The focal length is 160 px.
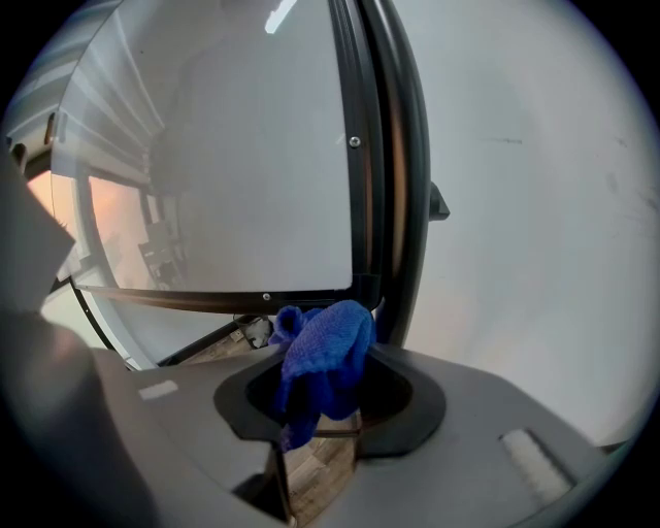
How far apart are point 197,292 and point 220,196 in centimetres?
8.7

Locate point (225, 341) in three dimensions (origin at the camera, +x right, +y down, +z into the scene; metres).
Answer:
(-0.843, 0.617, 1.029)

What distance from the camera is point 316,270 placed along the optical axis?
111 millimetres

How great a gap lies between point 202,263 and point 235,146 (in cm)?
9.4

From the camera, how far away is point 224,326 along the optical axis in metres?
1.086

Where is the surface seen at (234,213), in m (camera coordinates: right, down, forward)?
(-0.069, -0.036, 0.098)

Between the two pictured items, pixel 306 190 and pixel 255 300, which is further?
pixel 255 300

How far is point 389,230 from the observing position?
0.082 meters

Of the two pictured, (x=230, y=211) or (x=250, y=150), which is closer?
(x=250, y=150)

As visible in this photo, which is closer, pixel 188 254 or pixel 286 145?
pixel 286 145

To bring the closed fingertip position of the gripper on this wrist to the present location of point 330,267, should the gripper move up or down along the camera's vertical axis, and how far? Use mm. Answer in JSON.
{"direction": "up", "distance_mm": 51}

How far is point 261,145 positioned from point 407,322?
6.26 inches

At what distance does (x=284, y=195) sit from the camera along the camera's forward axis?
0.271ft

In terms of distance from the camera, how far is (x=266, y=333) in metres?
1.050

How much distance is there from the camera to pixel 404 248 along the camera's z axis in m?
0.080

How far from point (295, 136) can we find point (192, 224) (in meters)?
0.107

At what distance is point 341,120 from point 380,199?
0.048 meters

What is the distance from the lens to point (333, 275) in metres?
0.099

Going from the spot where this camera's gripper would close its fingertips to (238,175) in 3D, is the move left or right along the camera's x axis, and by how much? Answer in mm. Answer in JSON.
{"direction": "left", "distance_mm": 49}

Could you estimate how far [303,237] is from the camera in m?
0.092

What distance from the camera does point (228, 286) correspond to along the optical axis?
111mm

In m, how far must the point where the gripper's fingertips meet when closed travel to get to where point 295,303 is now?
0.032

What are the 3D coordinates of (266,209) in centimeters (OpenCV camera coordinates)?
(-3.8, -3.3, 8.6)

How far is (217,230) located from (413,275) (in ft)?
0.454

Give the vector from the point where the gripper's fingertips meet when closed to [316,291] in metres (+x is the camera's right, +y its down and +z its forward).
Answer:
(-0.003, -0.034, 0.002)
